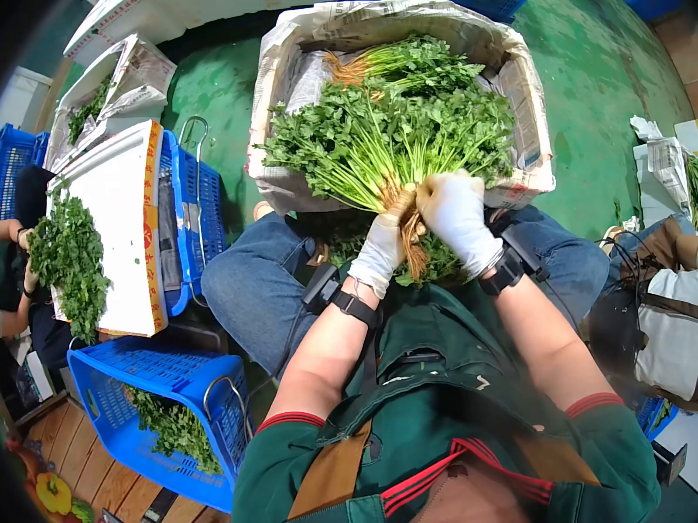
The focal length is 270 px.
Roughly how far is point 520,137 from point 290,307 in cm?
60.0

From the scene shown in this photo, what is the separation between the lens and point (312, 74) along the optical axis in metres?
0.506

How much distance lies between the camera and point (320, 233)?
74.1 cm

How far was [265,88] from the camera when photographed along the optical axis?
427 millimetres

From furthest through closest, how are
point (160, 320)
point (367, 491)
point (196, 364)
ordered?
point (196, 364) > point (160, 320) > point (367, 491)

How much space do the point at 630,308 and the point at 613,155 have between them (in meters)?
0.720

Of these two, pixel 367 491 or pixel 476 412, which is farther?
pixel 476 412

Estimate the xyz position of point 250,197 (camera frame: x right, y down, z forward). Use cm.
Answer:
(-30.9, -20.0, 78.7)

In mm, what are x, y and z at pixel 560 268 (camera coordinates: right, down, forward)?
(364, 10, 360)

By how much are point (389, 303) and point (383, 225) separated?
0.199 m

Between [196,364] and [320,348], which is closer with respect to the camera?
[320,348]

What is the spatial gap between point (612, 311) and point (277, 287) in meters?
0.749

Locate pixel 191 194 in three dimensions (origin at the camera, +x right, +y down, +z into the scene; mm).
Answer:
(-392, -167, 567)

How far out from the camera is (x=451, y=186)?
0.948 ft

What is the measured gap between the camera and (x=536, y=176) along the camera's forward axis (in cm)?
41.0

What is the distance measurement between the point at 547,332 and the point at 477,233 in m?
0.153

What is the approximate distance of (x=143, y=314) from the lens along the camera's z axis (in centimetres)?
42.3

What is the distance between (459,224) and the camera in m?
0.284

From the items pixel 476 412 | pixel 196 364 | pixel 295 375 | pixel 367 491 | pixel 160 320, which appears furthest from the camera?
pixel 196 364

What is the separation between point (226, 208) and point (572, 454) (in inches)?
36.78

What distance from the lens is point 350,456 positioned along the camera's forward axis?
0.531 ft

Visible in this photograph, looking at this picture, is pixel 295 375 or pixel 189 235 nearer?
pixel 295 375

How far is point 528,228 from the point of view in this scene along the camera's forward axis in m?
0.497
